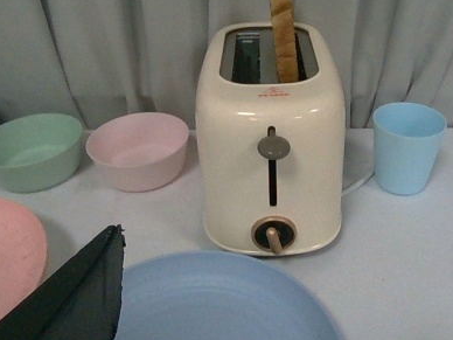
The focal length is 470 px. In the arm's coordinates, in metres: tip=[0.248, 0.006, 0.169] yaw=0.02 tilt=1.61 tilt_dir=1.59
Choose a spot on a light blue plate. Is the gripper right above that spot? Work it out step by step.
Light blue plate: pixel (216, 325)
Where the gripper would land: below the picture
Gap right in the picture ≈ -0.049 m
Gap up in the picture ≈ 0.177 m
Picture right, in the arm's axes = (cos(yaw), sin(yaw)) = (cos(0.02), sin(0.02)) = (1.000, 0.020)
Picture up, in the arm's axes = (-sin(yaw), cos(yaw)) = (-0.020, 1.000)
Move = gap right × picture right + gap up × picture up = -0.049 × (1.000, 0.020) + 0.177 × (-0.020, 1.000) = (-0.053, 0.176) m
Goal = tip + move = (0.248, 0.006) + (-0.053, 0.176) = (0.195, 0.182) m
Length of the move = √((-0.053)² + 0.176²) = 0.184 m
Lined up (within 0.02 m)? 0.184 ≥ 0.02, so no
